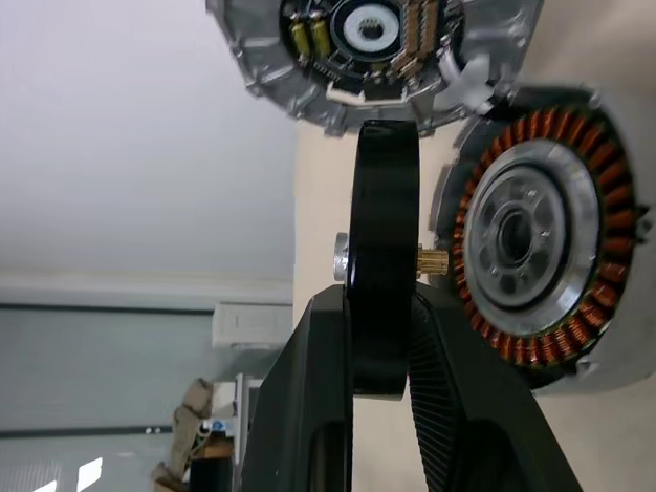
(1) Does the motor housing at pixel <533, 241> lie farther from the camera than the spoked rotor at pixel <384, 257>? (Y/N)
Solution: Y.
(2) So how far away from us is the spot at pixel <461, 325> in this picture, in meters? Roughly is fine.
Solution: The spot at pixel <461, 325> sits about 0.07 m away.
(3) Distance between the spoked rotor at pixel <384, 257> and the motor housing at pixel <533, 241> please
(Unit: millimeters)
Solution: Roughly 58 mm.
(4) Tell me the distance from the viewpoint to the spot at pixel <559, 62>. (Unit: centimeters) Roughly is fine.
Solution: About 14 cm from the camera.
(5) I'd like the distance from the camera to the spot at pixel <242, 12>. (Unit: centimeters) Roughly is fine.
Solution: It's 12 cm away.
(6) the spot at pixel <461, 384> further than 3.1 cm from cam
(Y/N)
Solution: Y.
